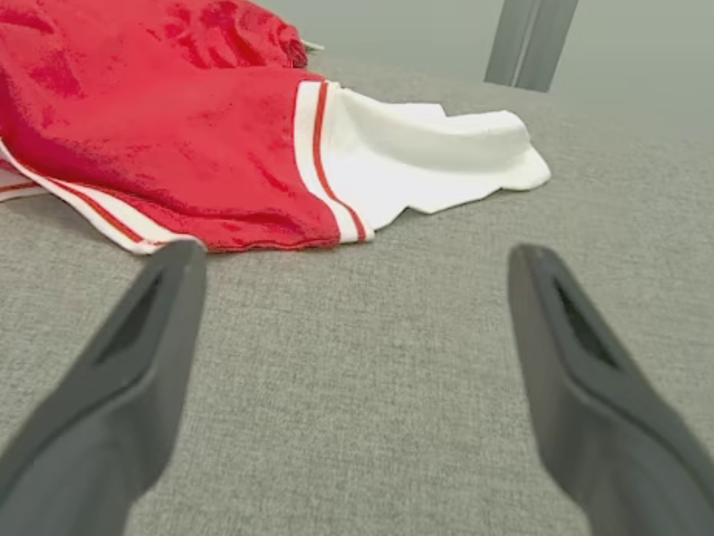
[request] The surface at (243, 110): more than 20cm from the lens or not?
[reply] Yes
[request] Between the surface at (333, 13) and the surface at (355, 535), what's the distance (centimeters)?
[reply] 68.8
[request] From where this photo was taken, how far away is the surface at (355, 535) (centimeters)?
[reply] 21.5
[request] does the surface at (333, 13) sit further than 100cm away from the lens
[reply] No
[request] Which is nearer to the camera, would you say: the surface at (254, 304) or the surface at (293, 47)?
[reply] surface at (254, 304)
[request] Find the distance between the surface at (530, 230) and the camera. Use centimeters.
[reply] 33.8
